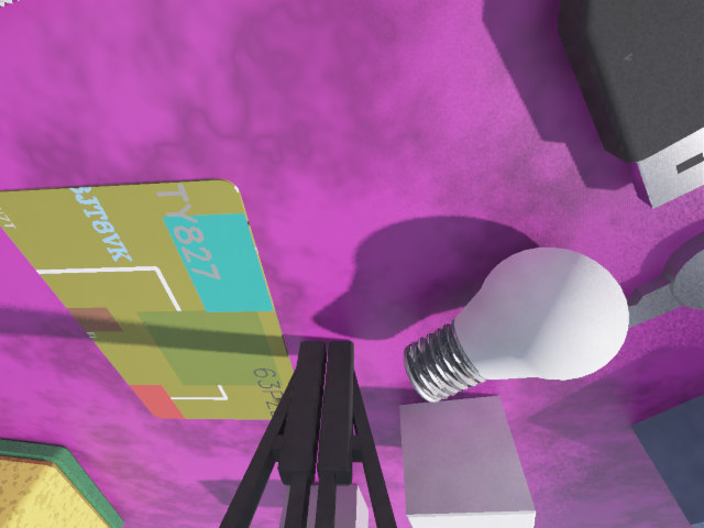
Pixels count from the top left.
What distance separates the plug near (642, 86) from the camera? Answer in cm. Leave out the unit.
4.4
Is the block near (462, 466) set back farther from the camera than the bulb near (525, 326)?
yes
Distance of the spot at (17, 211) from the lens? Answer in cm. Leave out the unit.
7.0
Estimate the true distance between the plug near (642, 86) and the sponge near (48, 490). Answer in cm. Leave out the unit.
21.0
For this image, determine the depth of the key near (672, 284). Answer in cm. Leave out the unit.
7.0
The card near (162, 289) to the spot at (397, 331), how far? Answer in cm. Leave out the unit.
5.9
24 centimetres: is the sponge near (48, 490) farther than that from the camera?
no
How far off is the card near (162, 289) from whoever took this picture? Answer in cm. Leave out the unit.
8.2
